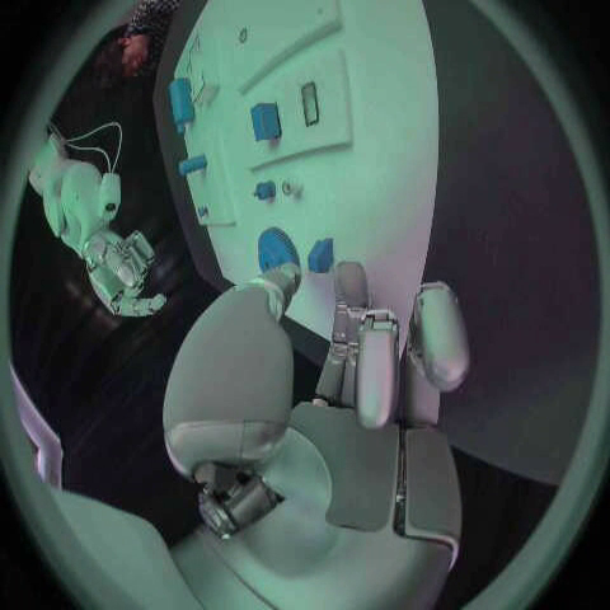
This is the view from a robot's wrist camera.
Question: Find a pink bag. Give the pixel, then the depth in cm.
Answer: I don't see the pink bag anywhere in the frame.

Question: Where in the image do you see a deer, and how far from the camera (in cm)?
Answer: The camera can't see the deer from here.

